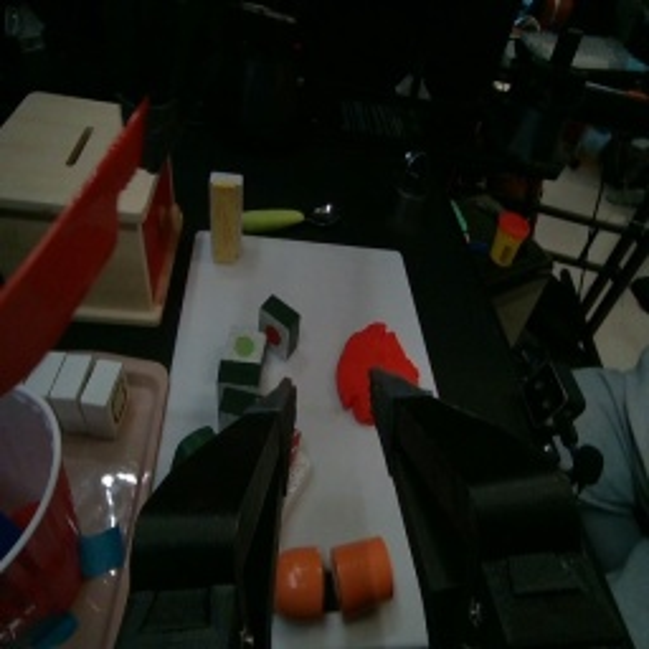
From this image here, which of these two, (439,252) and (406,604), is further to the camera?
(439,252)

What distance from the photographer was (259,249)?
0.476 meters

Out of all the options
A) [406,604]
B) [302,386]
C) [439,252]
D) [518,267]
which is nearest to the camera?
[406,604]

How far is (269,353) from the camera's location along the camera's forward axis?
39.2 cm

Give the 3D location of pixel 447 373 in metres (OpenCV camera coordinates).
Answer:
(0.128, 0.036, 0.418)

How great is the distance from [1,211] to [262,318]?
22.1 centimetres

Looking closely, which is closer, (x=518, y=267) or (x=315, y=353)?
(x=315, y=353)

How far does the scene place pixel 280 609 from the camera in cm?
26.3

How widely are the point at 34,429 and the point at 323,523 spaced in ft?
0.660

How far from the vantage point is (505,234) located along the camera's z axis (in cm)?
74.2

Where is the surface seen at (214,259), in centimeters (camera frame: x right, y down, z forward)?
(-12.6, -5.8, 45.1)

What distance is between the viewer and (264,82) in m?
0.577

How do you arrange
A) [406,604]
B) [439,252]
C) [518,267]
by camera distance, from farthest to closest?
[518,267], [439,252], [406,604]

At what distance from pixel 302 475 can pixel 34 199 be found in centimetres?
27.0

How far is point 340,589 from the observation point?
0.267 meters

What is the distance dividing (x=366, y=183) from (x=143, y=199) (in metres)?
0.345

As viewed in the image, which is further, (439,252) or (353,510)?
(439,252)

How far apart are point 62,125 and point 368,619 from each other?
0.422 metres

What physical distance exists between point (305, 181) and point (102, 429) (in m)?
0.372

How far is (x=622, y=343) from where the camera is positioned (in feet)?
5.838

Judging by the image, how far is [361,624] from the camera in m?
0.279

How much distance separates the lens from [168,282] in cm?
42.0

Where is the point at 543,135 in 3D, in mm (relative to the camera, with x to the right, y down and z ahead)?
(386, -256, 696)
